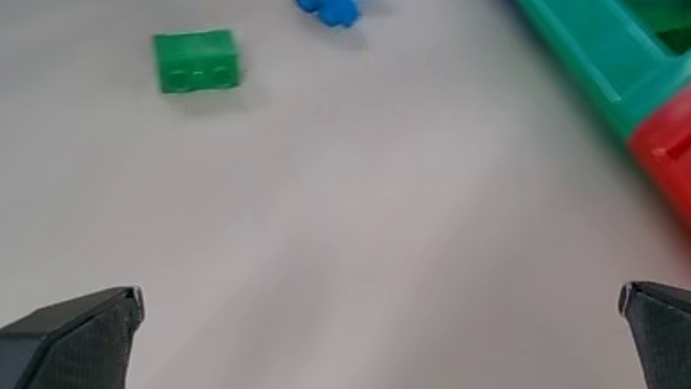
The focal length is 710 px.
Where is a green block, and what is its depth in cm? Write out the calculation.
Position in the image: (192, 61)
Endpoints: (156, 64), (237, 59)
Size in pixels = √((237 - 156)² + (64 - 59)²) = 81 px
Physical size ≈ 3.0 cm
Depth = focal length × physical size / size in pixels = 710 × 3.0 / 81 = 26.3 cm
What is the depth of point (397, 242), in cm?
22.9
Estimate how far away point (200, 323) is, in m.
0.201
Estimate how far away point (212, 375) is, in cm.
18.9
